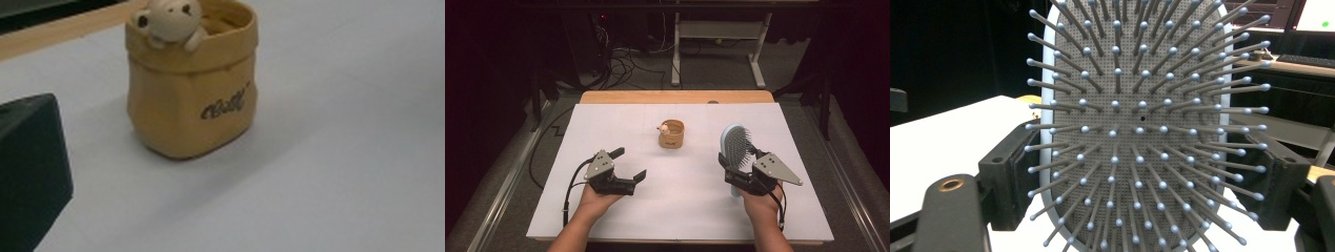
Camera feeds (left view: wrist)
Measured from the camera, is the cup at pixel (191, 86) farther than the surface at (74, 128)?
no

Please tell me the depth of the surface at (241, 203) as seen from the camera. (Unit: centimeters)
23.8

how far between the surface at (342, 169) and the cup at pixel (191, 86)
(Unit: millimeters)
105

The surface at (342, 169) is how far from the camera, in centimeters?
25.9

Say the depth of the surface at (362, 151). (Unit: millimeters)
274

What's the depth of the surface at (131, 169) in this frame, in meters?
0.262

